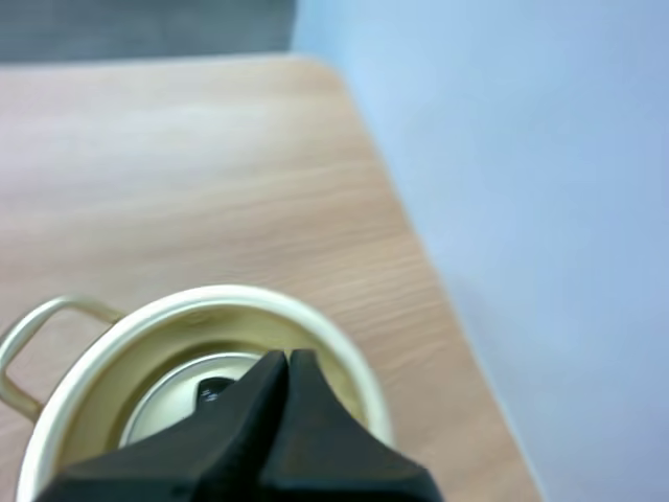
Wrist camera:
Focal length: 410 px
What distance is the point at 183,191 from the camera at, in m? 0.334 meters.
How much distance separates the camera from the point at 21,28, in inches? 48.0 inches.
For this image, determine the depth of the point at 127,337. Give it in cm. 20.3 centimeters.
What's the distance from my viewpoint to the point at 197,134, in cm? 36.4 centimeters.
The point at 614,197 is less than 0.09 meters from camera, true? No.
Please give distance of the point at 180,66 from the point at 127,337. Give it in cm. 30.3 centimeters.
